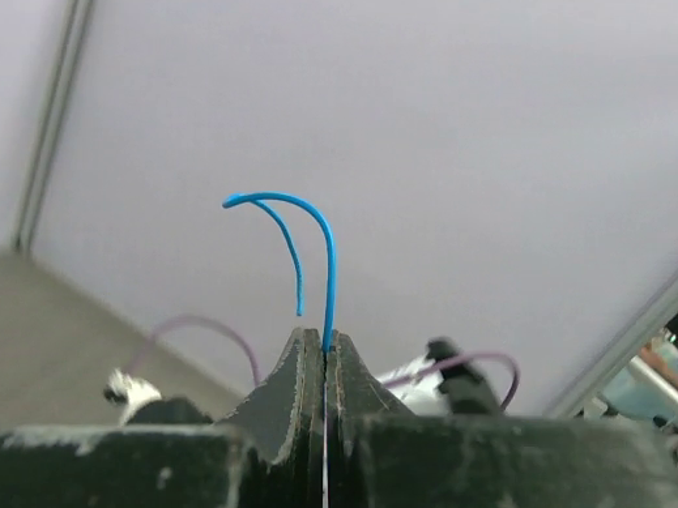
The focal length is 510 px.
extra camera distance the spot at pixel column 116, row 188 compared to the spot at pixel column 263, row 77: 13.0 cm
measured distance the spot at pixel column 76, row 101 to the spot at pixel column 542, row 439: 103.9 cm
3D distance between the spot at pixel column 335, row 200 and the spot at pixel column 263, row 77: 22.1 cm
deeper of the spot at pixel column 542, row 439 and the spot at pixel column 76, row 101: the spot at pixel column 76, row 101
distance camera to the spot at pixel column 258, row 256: 90.5 cm
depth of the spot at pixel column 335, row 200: 83.9 cm
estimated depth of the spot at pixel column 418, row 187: 79.7 cm
